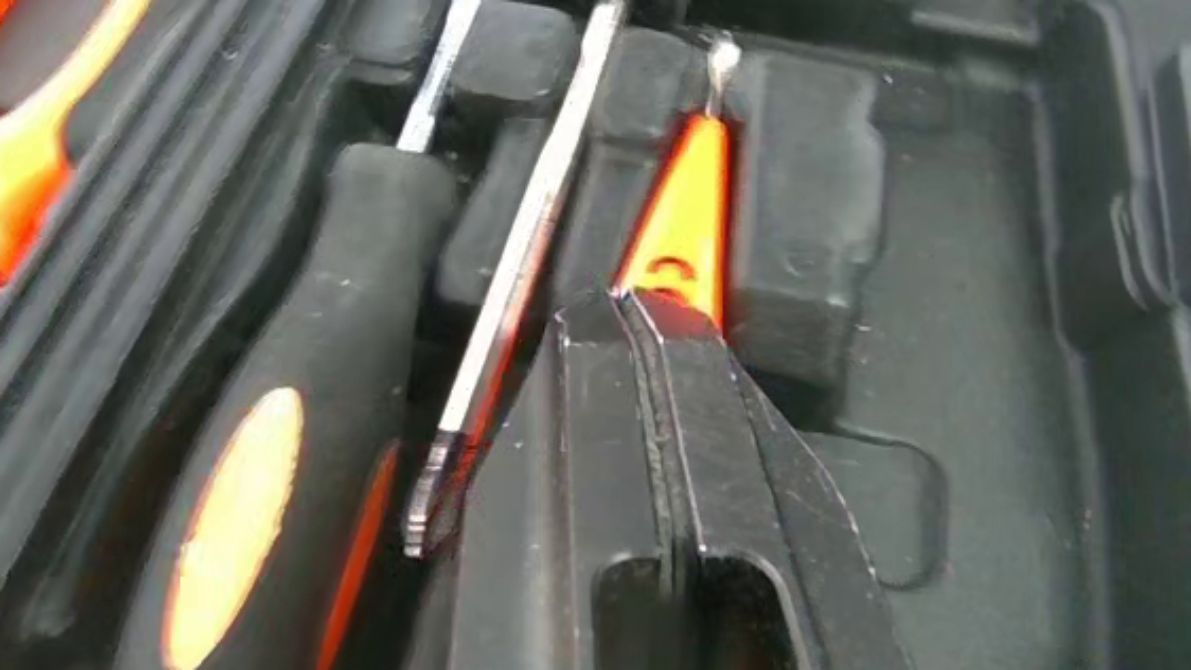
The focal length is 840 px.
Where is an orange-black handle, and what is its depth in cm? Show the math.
Pixel: (278, 507)
Endpoints: (196, 443), (386, 509)
Apparent size = sqrt((386 - 196)^2 + (509 - 443)^2) = 201 px
Physical size: about 2.3 cm
Distance = focal length * physical size / apparent size = 840 * 2.3 / 201 = 9.6 cm
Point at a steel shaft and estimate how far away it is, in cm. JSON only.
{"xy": [535, 251], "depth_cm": 11.3}
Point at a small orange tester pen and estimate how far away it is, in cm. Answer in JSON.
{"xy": [683, 206], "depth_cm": 11.3}
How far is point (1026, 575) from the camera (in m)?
0.105
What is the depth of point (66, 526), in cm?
9.3
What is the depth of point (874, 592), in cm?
6.3
